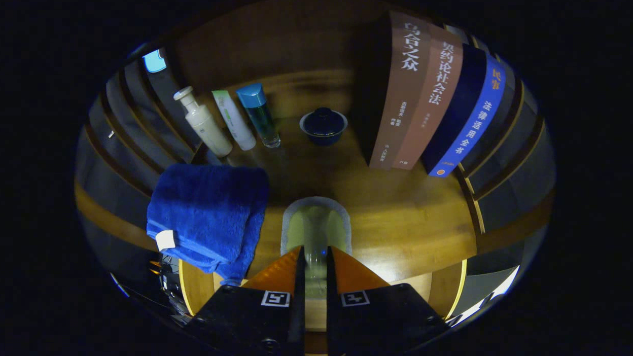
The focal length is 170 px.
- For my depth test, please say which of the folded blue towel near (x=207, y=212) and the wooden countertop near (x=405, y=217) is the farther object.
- The wooden countertop.
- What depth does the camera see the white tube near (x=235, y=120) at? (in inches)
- About 9.2in.
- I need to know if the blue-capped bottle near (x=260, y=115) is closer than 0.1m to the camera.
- Nope.
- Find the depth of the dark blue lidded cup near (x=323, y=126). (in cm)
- About 24.6cm.
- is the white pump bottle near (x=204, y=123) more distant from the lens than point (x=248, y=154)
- Nope.
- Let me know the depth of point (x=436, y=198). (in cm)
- About 21.2cm.
